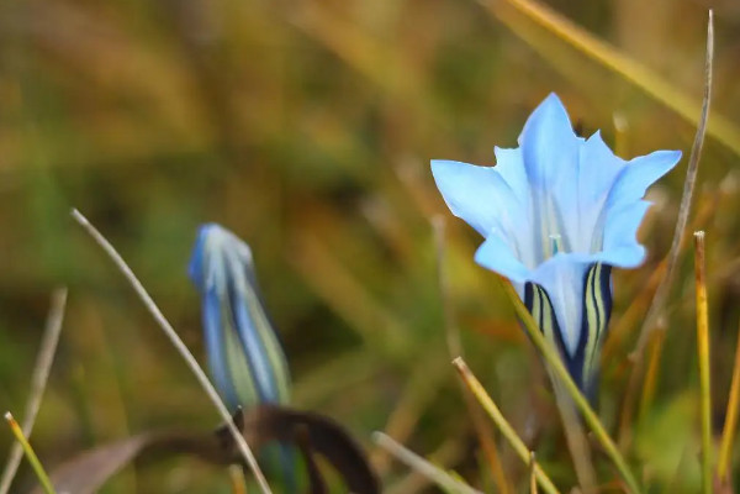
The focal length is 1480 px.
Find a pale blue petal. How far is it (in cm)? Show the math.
Pixel: (551, 174)
Edges: (548, 256), (550, 94)
Apparent size = √((550 − 548)² + (256 − 94)²) = 162 px
Physical size ≈ 2.3 cm
Depth = focal length × physical size ÷ apparent size = 1480 × 2.3 ÷ 162 = 21.0 cm
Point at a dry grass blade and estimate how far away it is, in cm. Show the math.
Pixel: (675, 243)
Edges: (623, 443), (712, 14)
Apparent size = √((712 − 623)² + (443 − 14)²) = 438 px
Physical size ≈ 6.9 cm
Depth = focal length × physical size ÷ apparent size = 1480 × 6.9 ÷ 438 = 23.3 cm
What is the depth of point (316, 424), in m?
0.235
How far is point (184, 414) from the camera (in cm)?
31.4
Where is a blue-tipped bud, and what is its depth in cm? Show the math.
Pixel: (236, 322)
Edges: (209, 224), (258, 401)
Apparent size = √((258 − 209)² + (401 − 224)²) = 184 px
Physical size ≈ 2.9 cm
Depth = focal length × physical size ÷ apparent size = 1480 × 2.9 ÷ 184 = 23.3 cm
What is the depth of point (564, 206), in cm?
21.3
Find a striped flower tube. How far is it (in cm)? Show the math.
Pixel: (558, 225)
Edges: (530, 116), (590, 393)
Apparent size = √((590 − 530)² + (393 − 116)²) = 283 px
Physical size ≈ 4.0 cm
Depth = focal length × physical size ÷ apparent size = 1480 × 4.0 ÷ 283 = 20.9 cm
